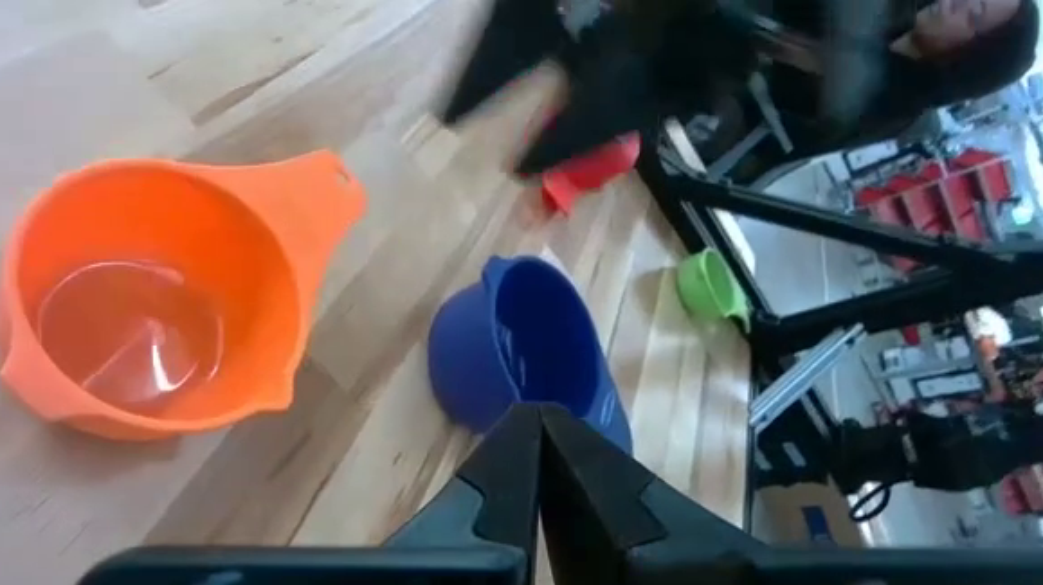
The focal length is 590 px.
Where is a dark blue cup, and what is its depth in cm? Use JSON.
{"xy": [490, 317], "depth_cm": 25.9}
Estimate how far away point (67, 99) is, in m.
0.201
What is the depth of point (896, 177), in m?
5.474
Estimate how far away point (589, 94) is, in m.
0.199
